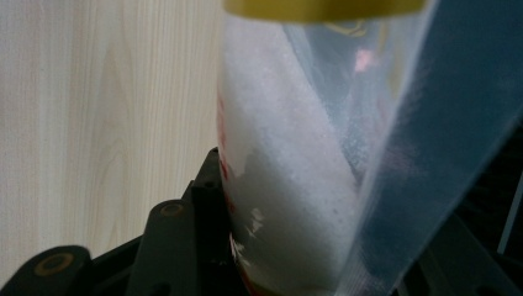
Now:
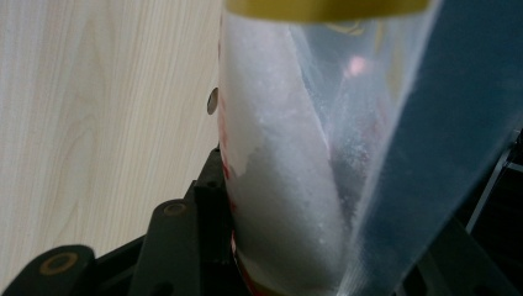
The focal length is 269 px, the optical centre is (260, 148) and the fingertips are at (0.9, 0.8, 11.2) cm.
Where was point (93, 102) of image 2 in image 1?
[119, 127]
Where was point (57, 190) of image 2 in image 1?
[96, 213]
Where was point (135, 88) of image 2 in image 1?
[155, 108]
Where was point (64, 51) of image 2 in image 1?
[90, 81]
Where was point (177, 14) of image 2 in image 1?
[185, 33]
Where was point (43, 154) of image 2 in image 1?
[81, 180]
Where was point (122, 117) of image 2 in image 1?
[147, 138]
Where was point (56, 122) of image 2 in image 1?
[89, 149]
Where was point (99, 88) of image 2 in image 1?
[123, 112]
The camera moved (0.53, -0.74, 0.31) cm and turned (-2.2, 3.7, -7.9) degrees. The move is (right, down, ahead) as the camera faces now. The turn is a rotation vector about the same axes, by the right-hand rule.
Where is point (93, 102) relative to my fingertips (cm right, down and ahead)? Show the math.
Same point in image 1: (119, 127)
Lens distortion: small
With the camera's turn undone = (119, 127) rotated by (2.2, -3.7, 7.9) degrees = (100, 94)
Disparity in y = 94 − 102 = -8 px, too small to triangulate
Estimated depth ≈ 22.4 cm
Right of the camera ≈ -14.1 cm
Down from the camera ≈ -3.8 cm
From the fingertips = (right, down, depth) − fingertips = (-14.1, -3.8, 22.4) − (0.9, 0.8, 11.2) = (-15.0, -4.6, 11.2) cm
Between the fingers? no
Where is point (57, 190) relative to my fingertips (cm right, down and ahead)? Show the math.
Same point in image 1: (96, 213)
Lens distortion: small
With the camera's turn undone = (96, 213) rotated by (2.2, -3.7, 7.9) degrees = (65, 180)
Disparity in y = 180 − 190 = -10 px
Pixels from centre = 180 − 148 = 32 px
Depth = (focal length × move down − pixels from centre × move ahead) / disparity = (269 × (-0.74) − 32 × 0.31) / (-10) = (-199.06 − 9.92) / (-10) = -208.98 / (-10) = 20.9 cm
Right of the camera ≈ -16.0 cm
Down from the camera ≈ 3.3 cm
From the fingertips = (right, down, depth) − fingertips = (-16.0, 3.3, 20.9) − (0.9, 0.8, 11.2) = (-16.9, 2.5, 9.7) cm
Between the fingers? no
